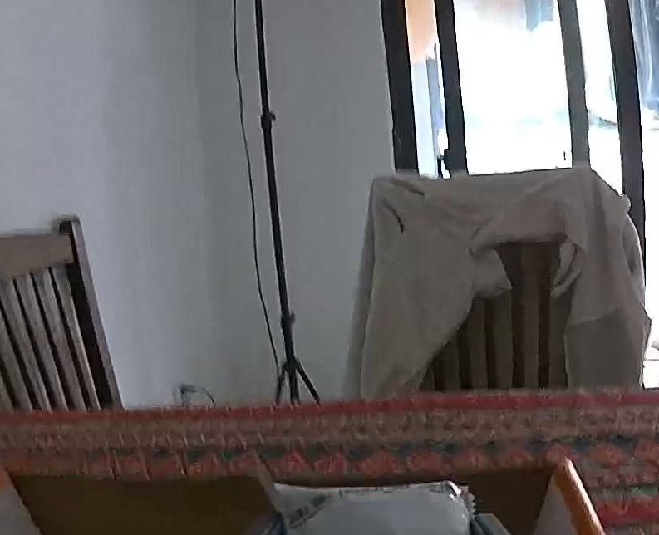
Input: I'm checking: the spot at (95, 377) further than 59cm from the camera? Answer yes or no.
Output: Yes
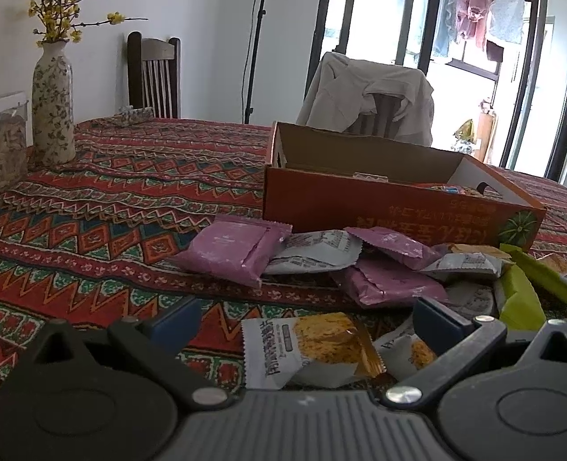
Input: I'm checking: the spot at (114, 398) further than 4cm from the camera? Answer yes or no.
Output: Yes
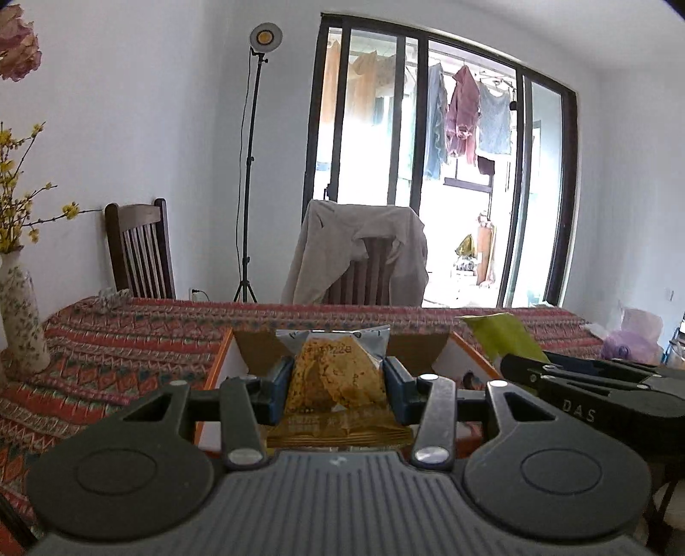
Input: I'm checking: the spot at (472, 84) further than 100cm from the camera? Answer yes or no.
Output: Yes
